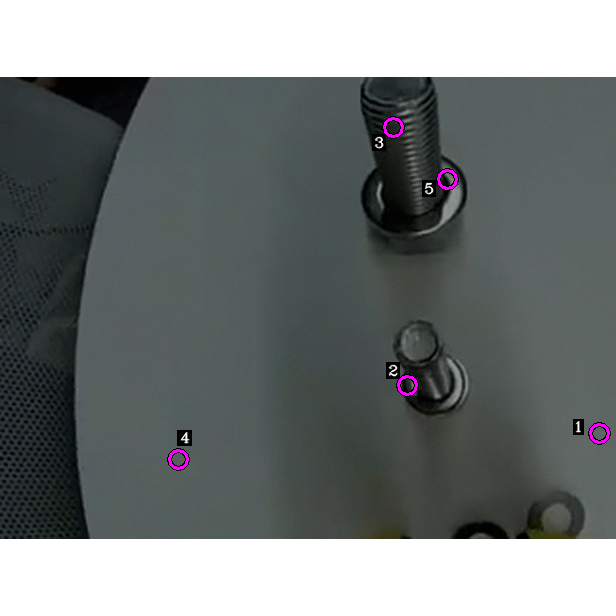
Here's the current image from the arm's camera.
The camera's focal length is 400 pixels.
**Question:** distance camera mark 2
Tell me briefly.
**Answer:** Depth: 0.132 m.

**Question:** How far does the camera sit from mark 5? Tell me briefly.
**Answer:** Close to 0.133 m.

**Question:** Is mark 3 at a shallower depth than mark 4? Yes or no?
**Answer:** yes

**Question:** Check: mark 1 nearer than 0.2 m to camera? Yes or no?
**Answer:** yes

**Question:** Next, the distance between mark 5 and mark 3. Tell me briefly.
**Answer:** Best guess: 0.047 m.

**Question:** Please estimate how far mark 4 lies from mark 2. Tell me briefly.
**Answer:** Approximately 0.103 m.

